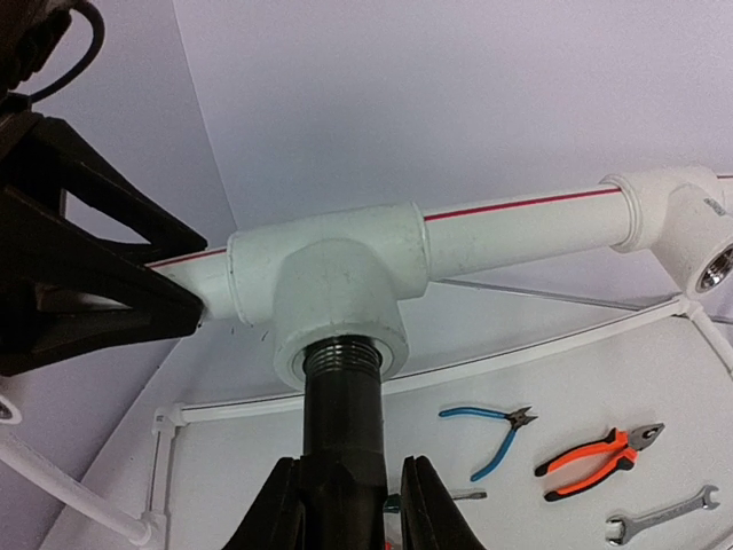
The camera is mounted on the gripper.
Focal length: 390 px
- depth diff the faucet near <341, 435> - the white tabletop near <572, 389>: -40.2 cm
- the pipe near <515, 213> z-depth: 12.8 cm
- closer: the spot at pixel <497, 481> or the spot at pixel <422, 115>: the spot at pixel <497, 481>
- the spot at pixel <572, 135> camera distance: 46.7 cm
